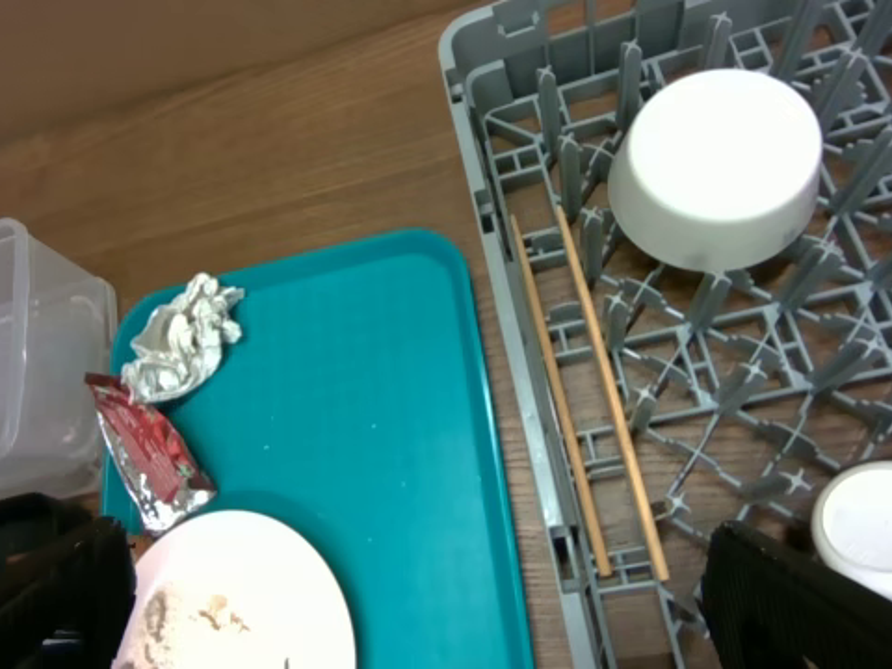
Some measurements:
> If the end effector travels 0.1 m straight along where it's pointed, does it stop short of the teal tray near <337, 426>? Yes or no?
Yes
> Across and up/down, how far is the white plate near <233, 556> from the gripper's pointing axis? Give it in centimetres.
Left: 12.8 cm and down: 24.2 cm
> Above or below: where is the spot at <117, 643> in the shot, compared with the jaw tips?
Below
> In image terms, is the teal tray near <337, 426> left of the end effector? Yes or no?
Yes
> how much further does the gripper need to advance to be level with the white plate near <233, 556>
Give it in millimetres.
241 mm
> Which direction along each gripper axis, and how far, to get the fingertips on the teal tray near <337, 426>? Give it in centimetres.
Left: 5.9 cm, down: 17.0 cm and forward: 29.4 cm
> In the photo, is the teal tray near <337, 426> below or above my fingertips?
Above
